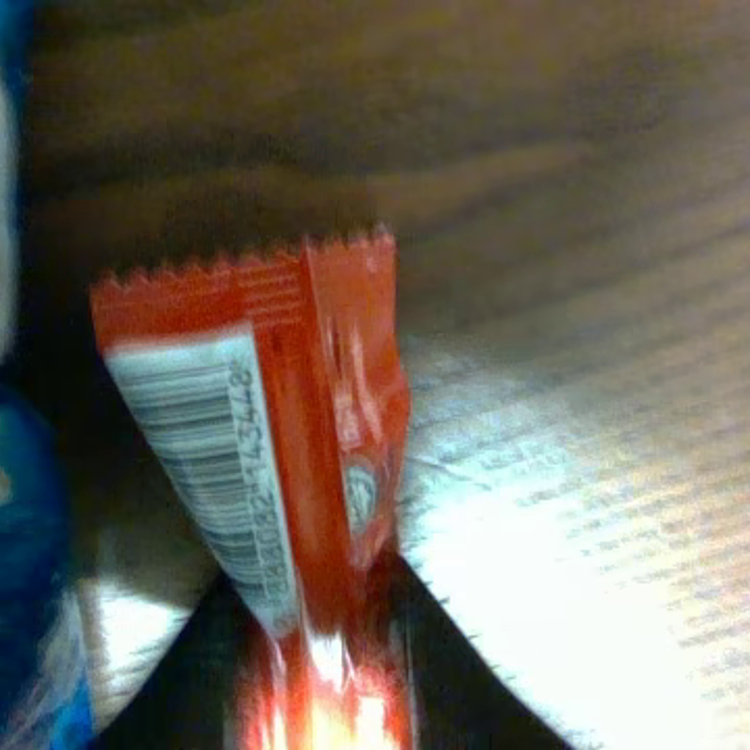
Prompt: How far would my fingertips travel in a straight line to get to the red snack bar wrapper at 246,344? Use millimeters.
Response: 44 mm.

